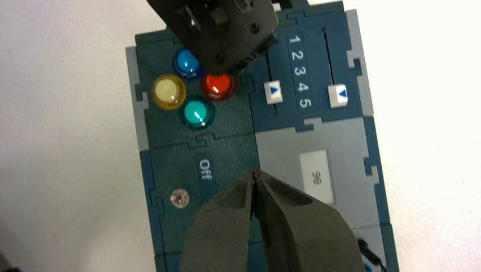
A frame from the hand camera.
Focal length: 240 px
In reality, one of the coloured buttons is three centimetres wide.
